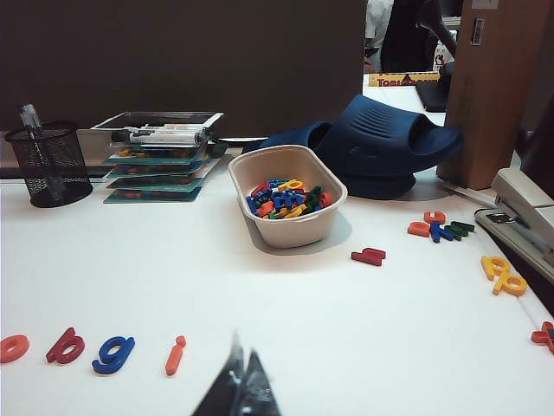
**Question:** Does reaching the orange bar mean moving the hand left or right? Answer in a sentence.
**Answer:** From the hand's current position, the orange bar is to the left.

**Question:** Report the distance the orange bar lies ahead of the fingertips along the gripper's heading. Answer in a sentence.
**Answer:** In the pointing direction, the distance still to close between the jaws and the orange bar is 5.2 inches.

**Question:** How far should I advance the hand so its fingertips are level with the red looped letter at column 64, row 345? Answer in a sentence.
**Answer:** Along the tool axis, the red looped letter at column 64, row 345 sits beyond the tool tip by 5.7 inches.

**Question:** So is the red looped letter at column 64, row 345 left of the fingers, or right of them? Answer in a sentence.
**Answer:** The red looped letter at column 64, row 345 lies to the gripper's left.

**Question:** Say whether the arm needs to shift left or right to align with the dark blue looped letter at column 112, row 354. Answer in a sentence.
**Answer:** Horizontally, the dark blue looped letter at column 112, row 354 is offset from the gripper to the left.

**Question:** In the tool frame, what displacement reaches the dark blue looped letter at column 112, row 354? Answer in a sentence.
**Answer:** The TCP reaches the dark blue looped letter at column 112, row 354 after a tool-frame translation of 4.9 inches to the left, 6.8 inches down and 5.3 inches forward.

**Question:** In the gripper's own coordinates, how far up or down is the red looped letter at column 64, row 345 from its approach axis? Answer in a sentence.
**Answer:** For the arm to point straight at the red looped letter at column 64, row 345, its up/down shift in gripper coordinates is 7.0 inches down.

